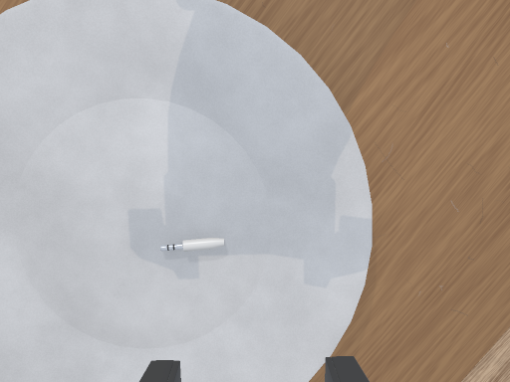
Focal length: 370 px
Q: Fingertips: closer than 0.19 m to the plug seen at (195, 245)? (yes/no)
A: Yes
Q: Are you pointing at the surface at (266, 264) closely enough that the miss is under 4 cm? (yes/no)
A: Yes
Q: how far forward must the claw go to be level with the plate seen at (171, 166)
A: 3.1 in
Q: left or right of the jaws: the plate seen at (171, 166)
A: Left
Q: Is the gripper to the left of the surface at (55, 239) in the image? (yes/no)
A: No
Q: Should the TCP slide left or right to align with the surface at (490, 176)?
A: Right
